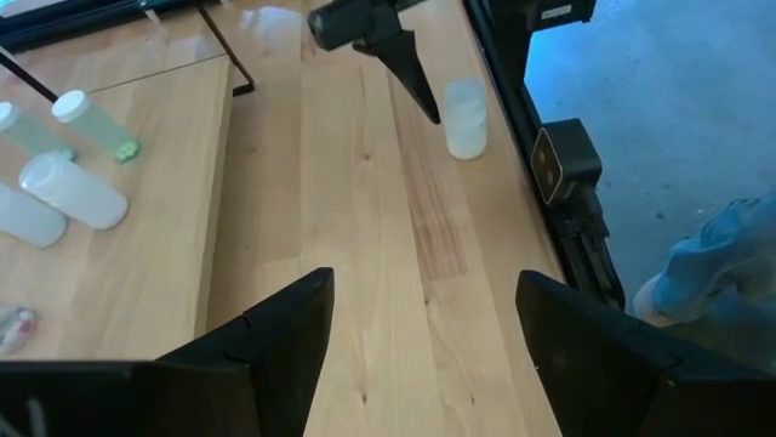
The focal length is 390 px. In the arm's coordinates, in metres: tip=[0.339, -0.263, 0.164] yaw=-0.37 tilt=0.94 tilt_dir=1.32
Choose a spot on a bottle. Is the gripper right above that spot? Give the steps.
Bottle: at (76, 111)
Spot straight below the gripper: (452, 395)
Gap right in the image ≈ -0.271 m
Gap up in the image ≈ 0.195 m
Image right, in the arm's axes = (cos(yaw), sin(yaw)) = (cos(-0.37), sin(-0.37)) = (0.932, -0.362)
Image up, in the arm's axes = (-sin(yaw), cos(yaw)) = (0.362, 0.932)
Move = gap right × image right + gap up × image up = -0.271 × (0.932, -0.362) + 0.195 × (0.362, 0.932) = (-0.182, 0.280) m
Goal = tip + move = (0.339, -0.263) + (-0.182, 0.280) = (0.157, 0.017) m
Distance to move = √((-0.182)² + 0.280²) = 0.334 m
Lined up (within 0.02 m)? 0.334 ≥ 0.02, so no
